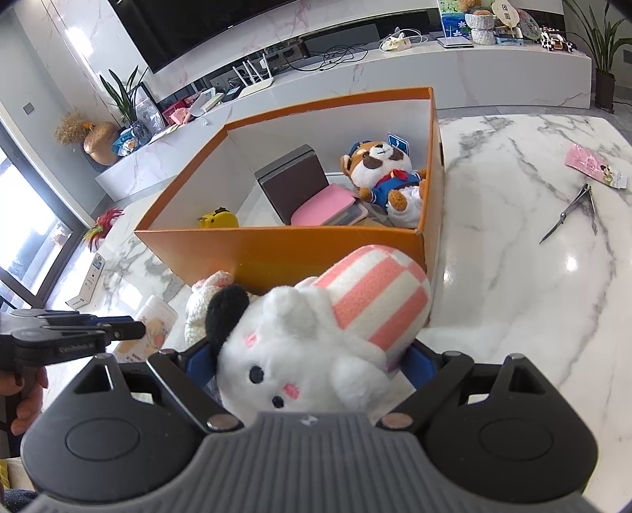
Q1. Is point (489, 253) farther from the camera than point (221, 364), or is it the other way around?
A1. Point (489, 253)

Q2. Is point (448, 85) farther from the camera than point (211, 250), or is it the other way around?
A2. Point (448, 85)

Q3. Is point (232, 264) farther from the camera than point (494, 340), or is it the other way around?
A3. Point (232, 264)

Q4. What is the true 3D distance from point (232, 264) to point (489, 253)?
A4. Roughly 24.6 centimetres

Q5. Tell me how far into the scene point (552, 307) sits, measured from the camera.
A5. Roughly 19.6 centimetres

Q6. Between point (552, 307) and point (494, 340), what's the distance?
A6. Roughly 6.5 centimetres

